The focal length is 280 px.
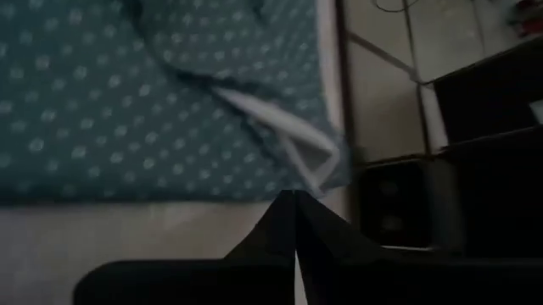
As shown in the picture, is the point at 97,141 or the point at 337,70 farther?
the point at 337,70

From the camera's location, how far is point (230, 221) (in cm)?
12.5

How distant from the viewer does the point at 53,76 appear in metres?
0.095

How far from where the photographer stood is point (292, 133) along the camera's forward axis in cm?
14.0

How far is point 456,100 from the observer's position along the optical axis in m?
2.017

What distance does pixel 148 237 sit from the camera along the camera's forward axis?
0.104 m

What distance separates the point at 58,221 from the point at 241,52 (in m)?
0.104

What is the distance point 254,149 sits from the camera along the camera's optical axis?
0.135 m

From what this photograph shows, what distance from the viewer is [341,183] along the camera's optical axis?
0.158 m

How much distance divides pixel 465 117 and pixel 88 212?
2358 millimetres

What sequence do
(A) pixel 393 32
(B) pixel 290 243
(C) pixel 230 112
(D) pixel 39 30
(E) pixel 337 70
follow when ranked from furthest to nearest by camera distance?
(A) pixel 393 32 > (E) pixel 337 70 > (C) pixel 230 112 > (D) pixel 39 30 > (B) pixel 290 243

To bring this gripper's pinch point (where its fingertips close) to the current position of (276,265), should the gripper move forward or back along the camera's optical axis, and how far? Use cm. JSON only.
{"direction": "back", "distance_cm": 7.5}

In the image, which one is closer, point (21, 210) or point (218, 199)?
point (21, 210)

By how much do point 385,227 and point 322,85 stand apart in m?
0.093

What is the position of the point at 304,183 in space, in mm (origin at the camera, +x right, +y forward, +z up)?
(16, 147, -15)

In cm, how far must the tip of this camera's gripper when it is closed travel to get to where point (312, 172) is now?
4.2

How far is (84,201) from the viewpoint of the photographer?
3.77 inches

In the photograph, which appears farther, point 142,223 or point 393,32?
point 393,32

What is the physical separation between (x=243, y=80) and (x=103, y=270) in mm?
111

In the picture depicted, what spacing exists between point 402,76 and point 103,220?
227.0cm

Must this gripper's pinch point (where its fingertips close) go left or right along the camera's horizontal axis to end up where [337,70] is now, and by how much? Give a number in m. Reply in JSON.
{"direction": "right", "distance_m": 0.034}

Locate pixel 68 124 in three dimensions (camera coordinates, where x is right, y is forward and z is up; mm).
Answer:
(-72, 95, 11)

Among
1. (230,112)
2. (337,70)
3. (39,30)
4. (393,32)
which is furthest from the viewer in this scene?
(393,32)

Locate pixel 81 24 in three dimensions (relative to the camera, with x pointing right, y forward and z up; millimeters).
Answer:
(-73, 103, 49)

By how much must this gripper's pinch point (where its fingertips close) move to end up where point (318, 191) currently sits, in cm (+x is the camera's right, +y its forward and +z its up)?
(1.4, 3.8, 0.0)

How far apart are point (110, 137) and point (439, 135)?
7.793 feet

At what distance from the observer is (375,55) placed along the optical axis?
1.871m
